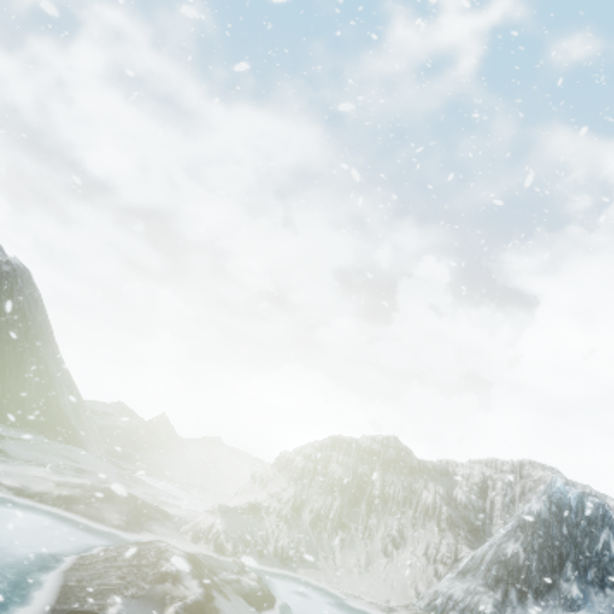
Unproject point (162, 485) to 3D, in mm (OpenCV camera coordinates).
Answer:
(-8326, 10385, 29690)

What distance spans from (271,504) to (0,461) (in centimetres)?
918

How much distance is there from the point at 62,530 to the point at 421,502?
12460 millimetres

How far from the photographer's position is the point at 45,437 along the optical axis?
30061 millimetres

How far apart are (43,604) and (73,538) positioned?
215 inches

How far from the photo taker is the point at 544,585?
15.3 metres

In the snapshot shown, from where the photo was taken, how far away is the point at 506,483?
21771 millimetres

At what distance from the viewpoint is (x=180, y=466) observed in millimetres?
41711

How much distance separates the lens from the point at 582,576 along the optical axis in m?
15.8

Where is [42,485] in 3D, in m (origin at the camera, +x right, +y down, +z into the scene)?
(-8.03, 5.44, 15.21)

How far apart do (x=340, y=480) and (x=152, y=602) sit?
12.1 metres

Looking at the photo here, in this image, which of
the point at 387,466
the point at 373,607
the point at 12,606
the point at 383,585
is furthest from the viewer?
the point at 387,466

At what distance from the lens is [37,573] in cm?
875

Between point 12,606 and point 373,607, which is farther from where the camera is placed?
point 373,607

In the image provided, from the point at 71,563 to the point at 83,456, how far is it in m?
18.5

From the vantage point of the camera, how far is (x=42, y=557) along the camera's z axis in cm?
986

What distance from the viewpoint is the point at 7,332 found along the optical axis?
1249 inches

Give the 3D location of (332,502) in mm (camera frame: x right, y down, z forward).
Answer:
(820, 6969, 18672)

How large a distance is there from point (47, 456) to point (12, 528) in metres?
13.5

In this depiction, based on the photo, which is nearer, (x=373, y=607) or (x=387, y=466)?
(x=373, y=607)

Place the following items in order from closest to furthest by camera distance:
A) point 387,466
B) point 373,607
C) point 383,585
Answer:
point 373,607 → point 383,585 → point 387,466

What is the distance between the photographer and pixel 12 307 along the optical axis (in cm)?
3324
